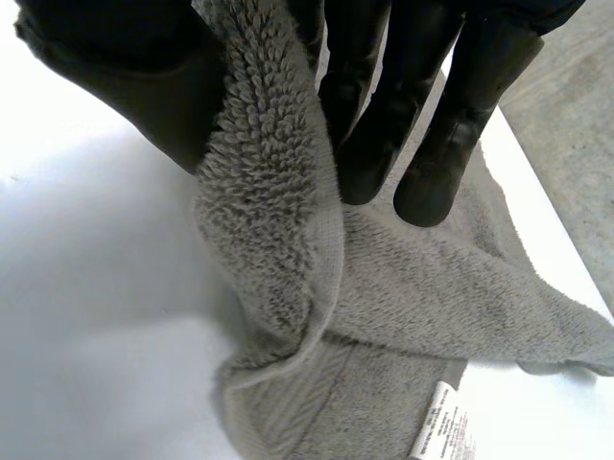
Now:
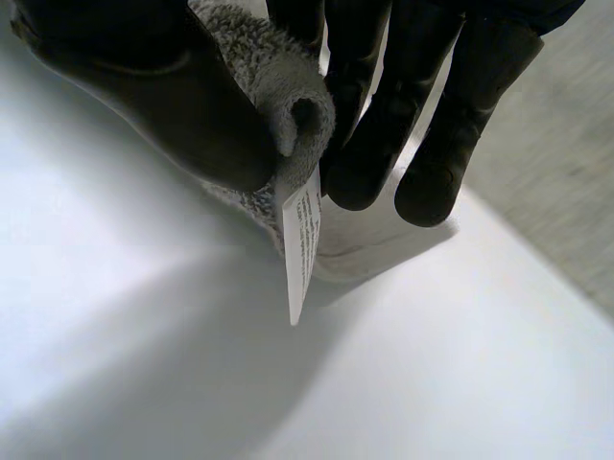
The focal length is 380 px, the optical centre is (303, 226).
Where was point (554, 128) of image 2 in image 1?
out of view
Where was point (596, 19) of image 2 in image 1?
out of view
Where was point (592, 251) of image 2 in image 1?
out of view
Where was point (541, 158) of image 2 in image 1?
out of view
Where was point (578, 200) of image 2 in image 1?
out of view
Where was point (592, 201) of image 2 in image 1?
out of view
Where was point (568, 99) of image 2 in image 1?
out of view
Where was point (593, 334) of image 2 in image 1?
out of view
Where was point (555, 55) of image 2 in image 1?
out of view
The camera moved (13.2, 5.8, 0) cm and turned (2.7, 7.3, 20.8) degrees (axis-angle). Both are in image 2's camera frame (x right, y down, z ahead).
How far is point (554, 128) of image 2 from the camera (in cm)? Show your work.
Match in image 1: out of view, so can't triangulate
Estimated depth: about 47.1 cm
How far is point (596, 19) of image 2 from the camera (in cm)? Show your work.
Match in image 1: out of view, so can't triangulate
Estimated depth: about 42.1 cm
